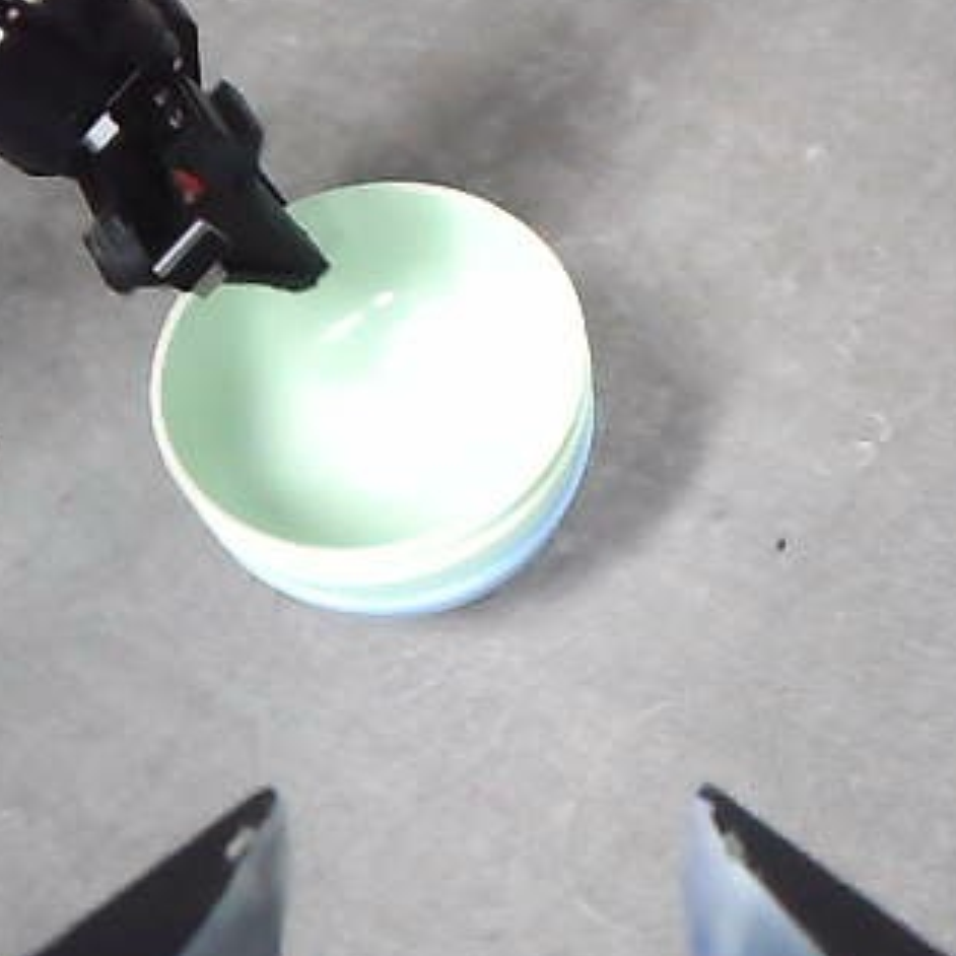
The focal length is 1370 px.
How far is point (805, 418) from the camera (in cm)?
48.7
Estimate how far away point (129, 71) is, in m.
0.363
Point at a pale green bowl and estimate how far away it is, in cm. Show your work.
Location: (360, 427)
Endpoints: (217, 531), (550, 251)
Size in pixels = √((550 − 217)² + (531 − 251)²) = 435 px
True size ≈ 13.7 cm
Depth = focal length × true size / size in pixels = 1370 × 13.7 / 435 = 43.1 cm
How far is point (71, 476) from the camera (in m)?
0.516
